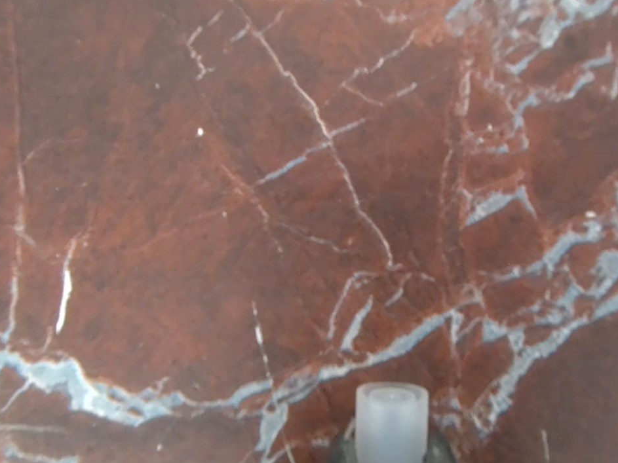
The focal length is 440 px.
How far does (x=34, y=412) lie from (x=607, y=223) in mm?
139

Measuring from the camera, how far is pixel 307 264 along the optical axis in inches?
4.18

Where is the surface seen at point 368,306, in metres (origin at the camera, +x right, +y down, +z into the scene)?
(0.014, 0.016, 0.103)

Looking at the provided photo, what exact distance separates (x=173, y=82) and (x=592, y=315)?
113 mm

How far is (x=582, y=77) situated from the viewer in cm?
9.5

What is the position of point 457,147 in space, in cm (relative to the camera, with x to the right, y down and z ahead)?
(3.6, -1.9, 10.0)

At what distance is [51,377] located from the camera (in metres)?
0.117

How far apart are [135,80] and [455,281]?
0.297 ft

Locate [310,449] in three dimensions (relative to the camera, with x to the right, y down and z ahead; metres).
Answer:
(0.001, 0.045, 0.104)

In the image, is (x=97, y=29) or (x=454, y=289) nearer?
(x=454, y=289)

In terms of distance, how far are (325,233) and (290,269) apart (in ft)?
0.037

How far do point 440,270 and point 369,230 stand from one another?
0.019 meters

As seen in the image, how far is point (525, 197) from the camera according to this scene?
0.097 m

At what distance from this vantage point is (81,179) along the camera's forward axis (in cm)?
11.8

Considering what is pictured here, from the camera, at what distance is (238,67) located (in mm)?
112

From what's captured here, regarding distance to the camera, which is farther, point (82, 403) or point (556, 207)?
point (82, 403)

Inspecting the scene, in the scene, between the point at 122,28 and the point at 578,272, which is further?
the point at 122,28

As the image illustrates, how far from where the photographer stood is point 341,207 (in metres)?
0.105

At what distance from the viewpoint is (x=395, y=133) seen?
4.07 inches

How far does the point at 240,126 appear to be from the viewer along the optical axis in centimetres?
11.1

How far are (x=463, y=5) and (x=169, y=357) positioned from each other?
0.105 meters
